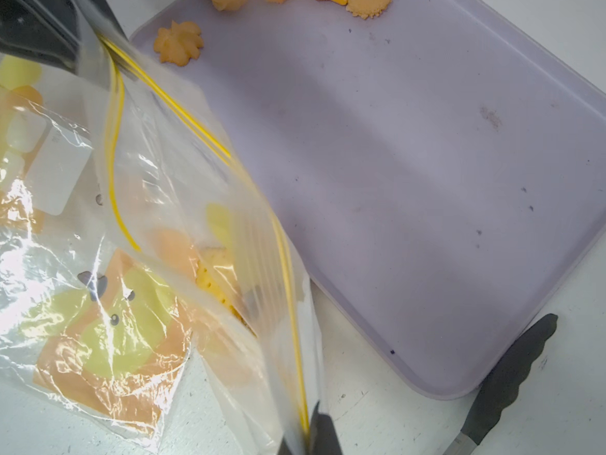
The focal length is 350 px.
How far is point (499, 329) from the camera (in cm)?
24.8
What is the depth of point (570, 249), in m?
0.265
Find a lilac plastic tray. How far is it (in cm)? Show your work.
Location: (442, 162)
Edge pixels: (237, 12), (560, 282)
Apparent span = sqrt((560 - 237)^2 + (282 - 12)^2) = 421 px
True span ≈ 34.8 cm
Distance from the camera = focal length * true span / apparent span = 350 * 34.8 / 421 = 28.9 cm
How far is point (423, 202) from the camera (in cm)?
27.7
